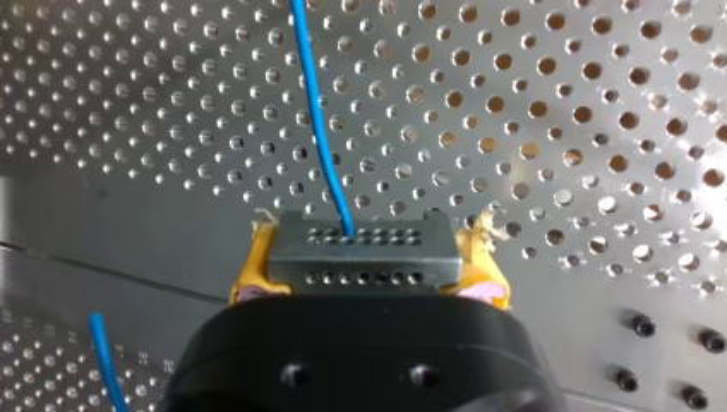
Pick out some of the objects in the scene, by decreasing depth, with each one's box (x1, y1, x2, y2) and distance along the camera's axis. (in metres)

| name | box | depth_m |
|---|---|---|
| black bolt | [616, 369, 640, 393] | 0.253 |
| black bolt | [633, 314, 657, 338] | 0.248 |
| black bolt | [700, 330, 727, 354] | 0.239 |

